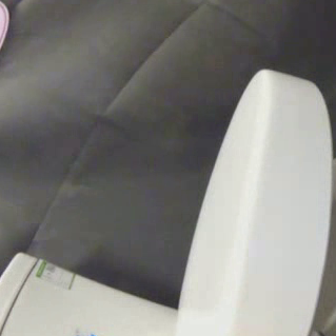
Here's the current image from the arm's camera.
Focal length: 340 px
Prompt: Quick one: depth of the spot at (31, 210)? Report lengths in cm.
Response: 72 centimeters.

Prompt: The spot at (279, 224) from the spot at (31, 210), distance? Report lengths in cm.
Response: Looks like 69 centimeters.

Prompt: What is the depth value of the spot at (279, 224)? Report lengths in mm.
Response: Its depth is about 125 millimeters.

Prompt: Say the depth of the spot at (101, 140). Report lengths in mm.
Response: The spot at (101, 140) sits about 692 millimeters away.

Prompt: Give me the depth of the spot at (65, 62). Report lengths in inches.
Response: The depth is 26 inches.

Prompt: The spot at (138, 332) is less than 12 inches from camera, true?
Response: No

